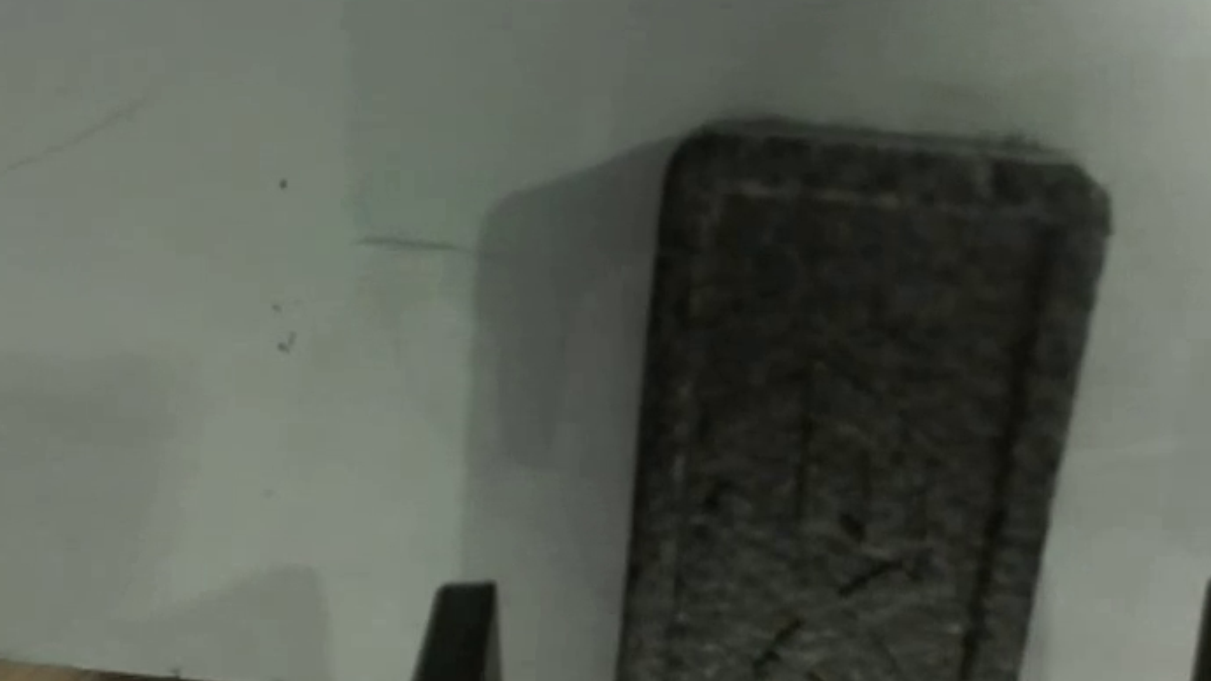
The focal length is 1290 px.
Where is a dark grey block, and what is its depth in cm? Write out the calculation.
Pixel: (878, 262)
Edge pixels: (635, 503), (1040, 547)
Size in the image = √((1040 - 635)² + (547 - 503)²) = 407 px
True size ≈ 5.2 cm
Depth = focal length × true size / size in the image = 1290 × 5.2 / 407 = 16.5 cm
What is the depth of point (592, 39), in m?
0.174
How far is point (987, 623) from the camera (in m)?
0.167
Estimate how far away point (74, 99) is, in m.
0.188
